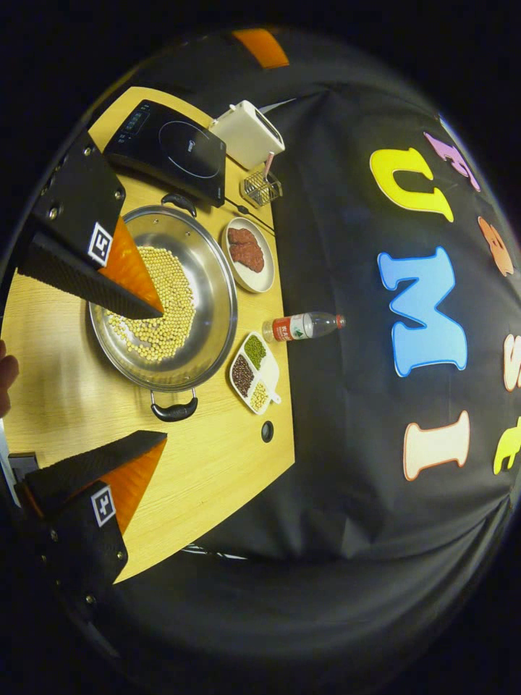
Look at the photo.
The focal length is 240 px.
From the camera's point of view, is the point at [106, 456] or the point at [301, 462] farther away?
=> The point at [301, 462].
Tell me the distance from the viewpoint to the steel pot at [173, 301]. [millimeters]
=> About 354 mm.
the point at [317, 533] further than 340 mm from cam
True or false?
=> True.
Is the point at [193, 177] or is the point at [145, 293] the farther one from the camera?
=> The point at [193, 177].
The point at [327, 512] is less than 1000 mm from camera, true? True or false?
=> True.
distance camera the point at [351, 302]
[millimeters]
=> About 604 mm.
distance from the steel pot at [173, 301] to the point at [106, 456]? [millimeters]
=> About 310 mm.
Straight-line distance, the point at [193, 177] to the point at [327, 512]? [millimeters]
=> About 912 mm.
